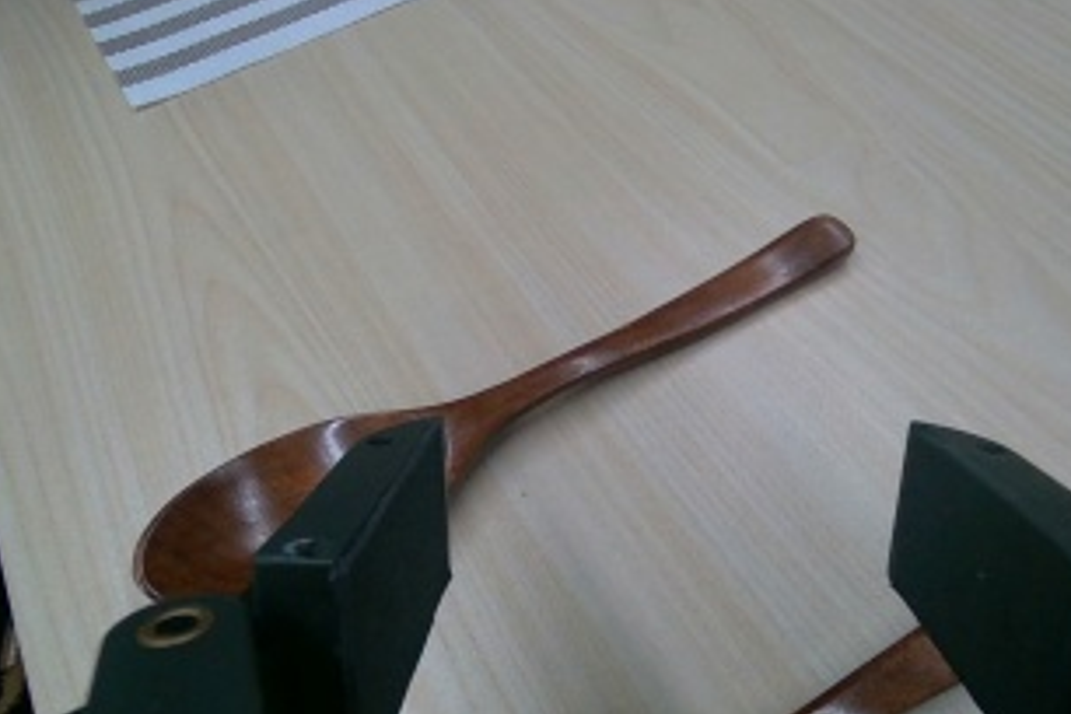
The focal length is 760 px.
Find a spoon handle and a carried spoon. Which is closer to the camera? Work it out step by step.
Spoon handle: at (803, 253), depth ≈ 19.9 cm
Carried spoon: at (225, 512), depth ≈ 16.2 cm
Comparison: 16.2 < 19.9
Answer: carried spoon
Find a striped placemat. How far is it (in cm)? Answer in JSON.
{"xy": [180, 36], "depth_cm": 27.8}
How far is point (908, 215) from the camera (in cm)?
21.1
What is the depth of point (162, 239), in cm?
22.3
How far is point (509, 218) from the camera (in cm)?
21.9
